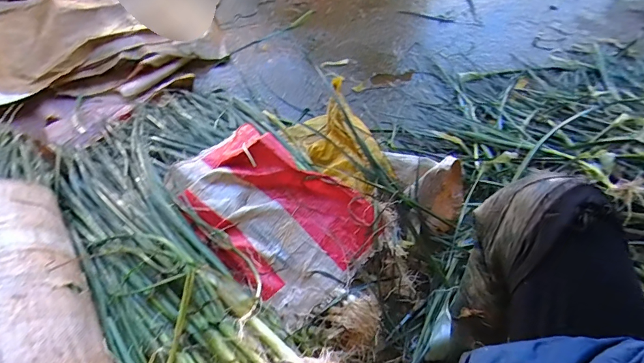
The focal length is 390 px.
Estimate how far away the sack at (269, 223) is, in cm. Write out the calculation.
Edge pixels: (177, 163), (330, 299)
True size ~ 36.0 cm
Size in the image = sqrt((330 - 177)**2 + (299 - 163)**2) = 205 px
Distance = focal length * true size / size in the image = 390 * 36.0 / 205 = 68.5 cm
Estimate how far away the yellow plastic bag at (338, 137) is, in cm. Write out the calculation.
Edge pixels: (326, 107), (396, 179)
True size ~ 19.6 cm
Size in the image = sqrt((396 - 326)**2 + (179 - 107)**2) = 100 px
Distance = focal length * true size / size in the image = 390 * 19.6 / 100 = 76.4 cm
